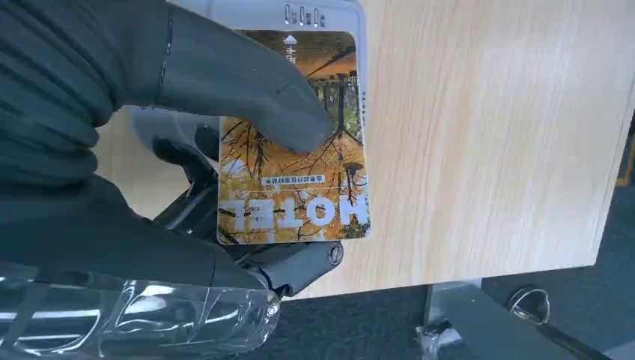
camera range to the card at (294, 191): 118 mm.
the surface at (321, 225) z distance from camera: 117 mm.
the surface at (296, 54) depth estimate: 123 mm.
distance from camera to the surface at (254, 145): 120 mm.
the surface at (254, 145) ↔ the card at (294, 191) distance: 23 mm.
the surface at (321, 225) to the surface at (280, 166) straight line: 26 mm.
